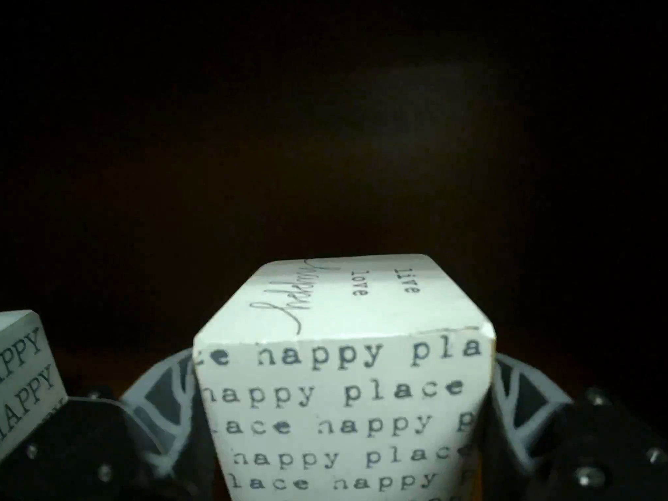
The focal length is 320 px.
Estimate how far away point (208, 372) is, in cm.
8.4
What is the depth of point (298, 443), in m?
0.09
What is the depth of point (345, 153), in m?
0.26
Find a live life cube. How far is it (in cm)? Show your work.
Location: (343, 373)
Edge pixels: (204, 405), (487, 389)
Span in pixels = sqrt((487 - 204)^2 + (405 - 389)^2) = 283 px
Physical span: about 7.9 cm
Depth = focal length * physical span / span in pixels = 320 * 7.9 / 283 = 8.9 cm
